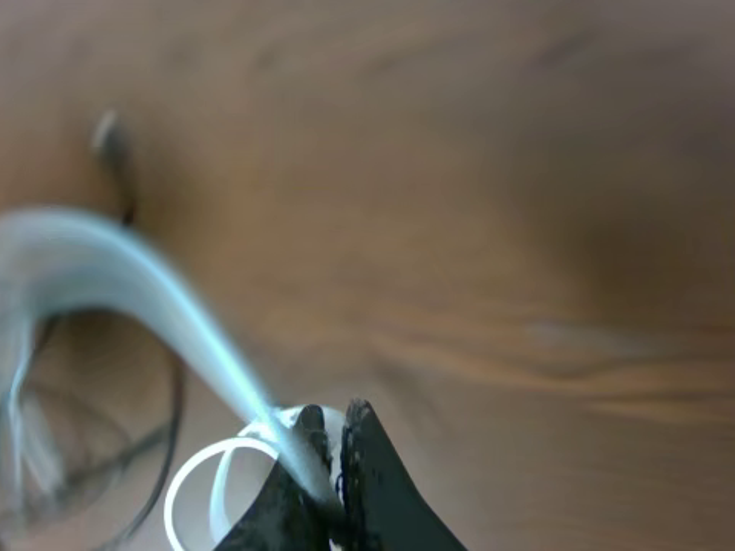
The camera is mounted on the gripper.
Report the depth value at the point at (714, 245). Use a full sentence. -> The estimated depth of the point at (714, 245) from the camera is 0.358 m.
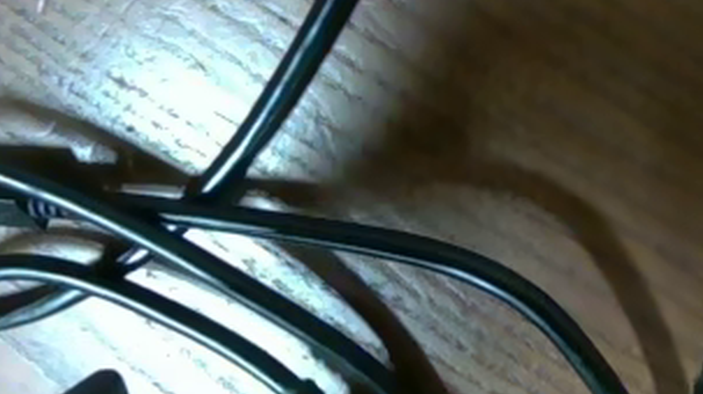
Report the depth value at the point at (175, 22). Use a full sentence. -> The estimated depth of the point at (175, 22) from the camera is 0.117 m.
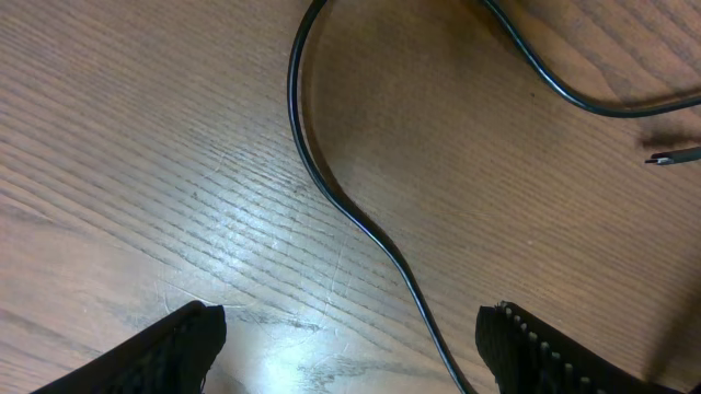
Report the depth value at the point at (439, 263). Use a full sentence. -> The estimated depth of the point at (439, 263) from the camera is 0.204 m.
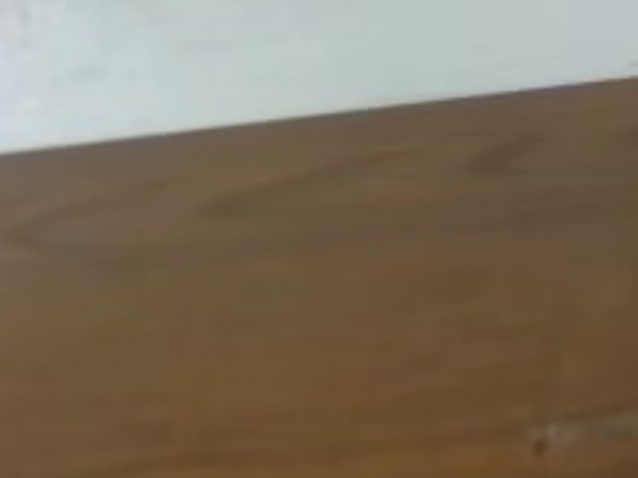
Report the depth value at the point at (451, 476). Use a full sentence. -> The estimated depth of the point at (451, 476) from the camera is 0.347 m.
